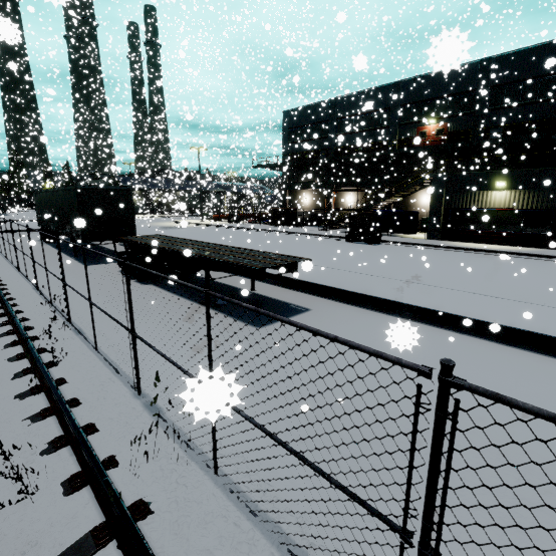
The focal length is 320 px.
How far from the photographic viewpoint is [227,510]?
9.99 feet

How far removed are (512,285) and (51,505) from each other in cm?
1433

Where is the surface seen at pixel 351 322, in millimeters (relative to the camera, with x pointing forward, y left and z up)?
(8869, -2059, -1231)

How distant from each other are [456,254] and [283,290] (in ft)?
42.6

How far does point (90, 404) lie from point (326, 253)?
1636 centimetres

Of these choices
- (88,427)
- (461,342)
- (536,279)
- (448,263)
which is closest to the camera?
(88,427)

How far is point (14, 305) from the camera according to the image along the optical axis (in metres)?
8.80

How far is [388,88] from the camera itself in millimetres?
33221

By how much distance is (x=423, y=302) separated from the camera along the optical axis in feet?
29.8

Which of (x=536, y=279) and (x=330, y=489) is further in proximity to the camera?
(x=536, y=279)

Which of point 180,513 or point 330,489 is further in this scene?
point 330,489

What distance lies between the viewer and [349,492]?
2096 millimetres

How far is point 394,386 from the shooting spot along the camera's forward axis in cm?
578

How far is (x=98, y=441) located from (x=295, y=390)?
302 centimetres

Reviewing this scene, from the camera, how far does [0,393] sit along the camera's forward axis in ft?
16.2

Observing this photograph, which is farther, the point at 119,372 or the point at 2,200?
the point at 2,200

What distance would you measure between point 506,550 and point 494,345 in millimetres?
5605

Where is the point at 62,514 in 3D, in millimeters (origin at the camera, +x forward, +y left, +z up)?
(3012, 1962, -2158)

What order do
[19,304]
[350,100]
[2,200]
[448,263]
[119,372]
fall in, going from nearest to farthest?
[119,372], [19,304], [448,263], [350,100], [2,200]

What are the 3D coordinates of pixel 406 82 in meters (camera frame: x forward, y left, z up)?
(31.85, -13.06, 19.72)

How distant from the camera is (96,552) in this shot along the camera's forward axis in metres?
2.68

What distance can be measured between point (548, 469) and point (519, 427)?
0.79 metres

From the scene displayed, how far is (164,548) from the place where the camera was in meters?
2.71
